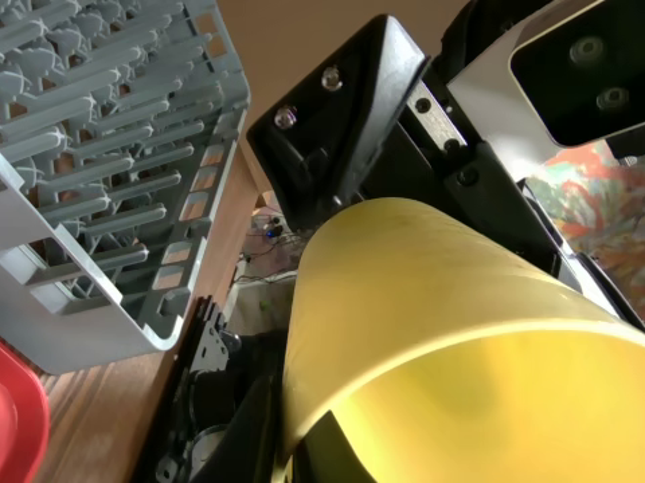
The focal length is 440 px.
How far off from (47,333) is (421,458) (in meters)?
0.277

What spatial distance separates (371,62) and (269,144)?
0.133ft

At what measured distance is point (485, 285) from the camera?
73mm

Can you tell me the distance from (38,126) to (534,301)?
36.5 centimetres

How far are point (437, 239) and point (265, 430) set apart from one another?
5.3 centimetres

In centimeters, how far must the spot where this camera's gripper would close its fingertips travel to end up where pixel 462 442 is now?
5.4

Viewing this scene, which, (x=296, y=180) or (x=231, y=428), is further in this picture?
(x=296, y=180)

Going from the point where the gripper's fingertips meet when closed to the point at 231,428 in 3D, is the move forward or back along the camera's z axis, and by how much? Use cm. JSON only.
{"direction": "back", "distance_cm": 2.7}

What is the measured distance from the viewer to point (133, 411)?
408mm

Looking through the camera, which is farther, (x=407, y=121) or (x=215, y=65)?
(x=215, y=65)

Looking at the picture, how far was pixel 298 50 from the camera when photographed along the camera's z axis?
74.8 cm

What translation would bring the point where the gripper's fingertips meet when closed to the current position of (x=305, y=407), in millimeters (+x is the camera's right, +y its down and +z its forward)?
(6, -6, -21)

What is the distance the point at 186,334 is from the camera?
1.718 feet

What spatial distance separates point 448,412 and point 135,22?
1.871ft

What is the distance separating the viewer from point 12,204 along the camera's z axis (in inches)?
8.58

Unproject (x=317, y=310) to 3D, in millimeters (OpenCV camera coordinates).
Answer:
(-1, 14, 89)

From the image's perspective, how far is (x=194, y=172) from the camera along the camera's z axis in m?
0.504

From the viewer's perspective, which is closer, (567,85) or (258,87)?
(567,85)

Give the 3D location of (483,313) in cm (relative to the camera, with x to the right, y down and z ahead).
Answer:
(2.3, 1.1, 6.6)

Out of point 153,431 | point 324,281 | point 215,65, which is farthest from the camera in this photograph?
point 215,65

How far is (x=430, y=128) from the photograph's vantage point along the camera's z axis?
6.58 inches

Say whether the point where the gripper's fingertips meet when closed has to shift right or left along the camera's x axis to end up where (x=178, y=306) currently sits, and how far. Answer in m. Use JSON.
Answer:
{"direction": "left", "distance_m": 0.113}

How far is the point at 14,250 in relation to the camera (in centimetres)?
24.3

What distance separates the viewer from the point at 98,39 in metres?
0.443

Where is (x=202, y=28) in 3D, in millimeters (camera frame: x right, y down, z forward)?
(-180, -319, 639)

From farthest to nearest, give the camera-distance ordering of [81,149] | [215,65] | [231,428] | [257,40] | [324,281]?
[257,40], [215,65], [81,149], [324,281], [231,428]

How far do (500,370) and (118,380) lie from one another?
1.247ft
